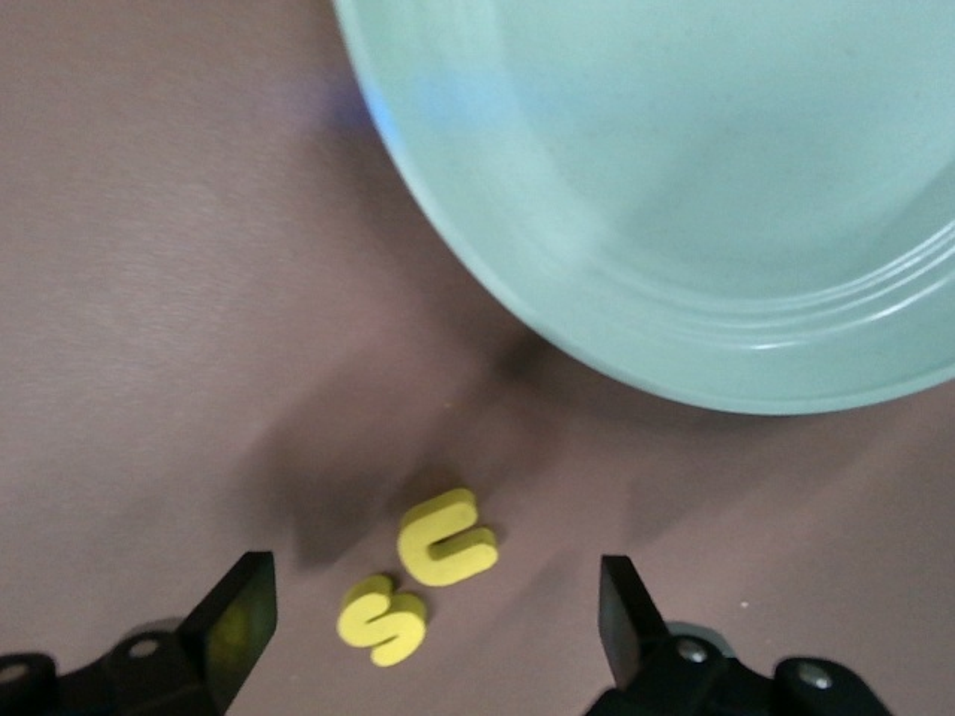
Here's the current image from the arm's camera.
The round pale mint-green plate at (702, 190), left or right of the fingertips, and how much?
Right by 0.064 m
